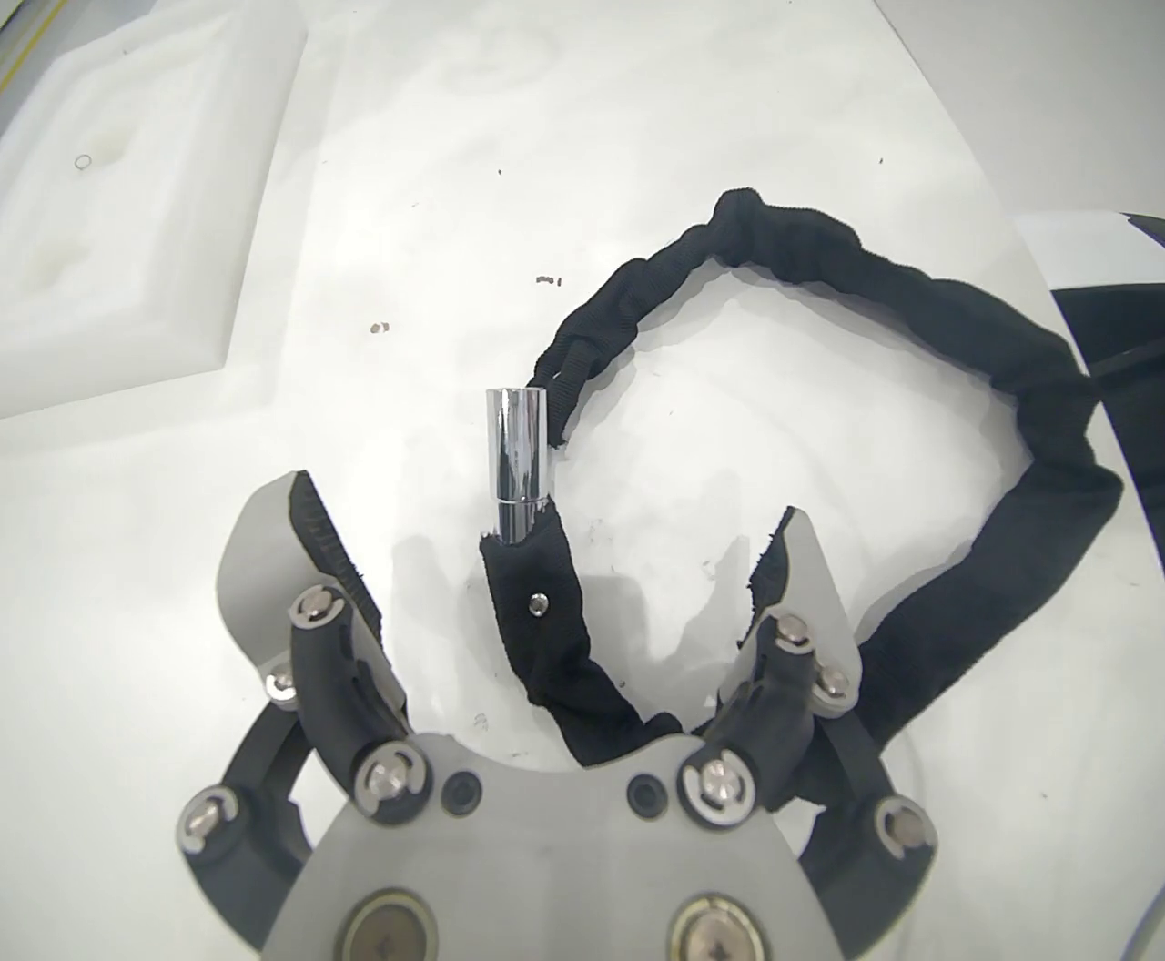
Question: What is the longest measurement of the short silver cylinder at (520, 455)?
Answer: around 45 mm

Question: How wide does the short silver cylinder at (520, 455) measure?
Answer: around 17 mm

